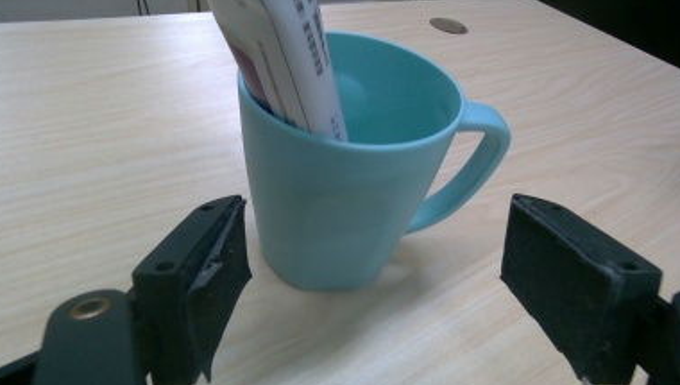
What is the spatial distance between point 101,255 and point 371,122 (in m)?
0.149

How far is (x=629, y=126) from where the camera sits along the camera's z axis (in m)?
0.372

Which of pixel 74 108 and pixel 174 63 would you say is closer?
pixel 74 108

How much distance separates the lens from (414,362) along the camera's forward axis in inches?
6.97

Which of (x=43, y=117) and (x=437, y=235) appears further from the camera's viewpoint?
(x=43, y=117)

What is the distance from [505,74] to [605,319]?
39.6 centimetres

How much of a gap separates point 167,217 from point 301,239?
3.78 inches

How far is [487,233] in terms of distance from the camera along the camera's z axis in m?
0.241

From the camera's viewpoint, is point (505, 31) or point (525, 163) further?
point (505, 31)

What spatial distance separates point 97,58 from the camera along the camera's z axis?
319 mm

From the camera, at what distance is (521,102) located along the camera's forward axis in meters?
0.372

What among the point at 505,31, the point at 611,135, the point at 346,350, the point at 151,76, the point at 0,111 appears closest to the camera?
the point at 346,350

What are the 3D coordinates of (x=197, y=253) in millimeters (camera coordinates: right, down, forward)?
(-27, 11, 73)

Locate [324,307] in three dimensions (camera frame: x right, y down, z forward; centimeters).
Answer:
(-0.7, 5.6, 19.0)

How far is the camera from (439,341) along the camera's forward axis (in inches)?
7.34

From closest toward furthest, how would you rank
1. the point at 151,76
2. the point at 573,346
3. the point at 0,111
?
the point at 573,346 → the point at 0,111 → the point at 151,76

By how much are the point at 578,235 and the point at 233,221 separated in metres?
0.074

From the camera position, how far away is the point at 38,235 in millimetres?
194

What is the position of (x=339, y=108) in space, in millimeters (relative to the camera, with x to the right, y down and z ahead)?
(0, -25, 118)

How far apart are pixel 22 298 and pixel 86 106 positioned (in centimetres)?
15.3

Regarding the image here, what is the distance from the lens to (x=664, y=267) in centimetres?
24.5

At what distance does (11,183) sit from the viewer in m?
0.215

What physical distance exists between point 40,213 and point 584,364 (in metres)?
0.244
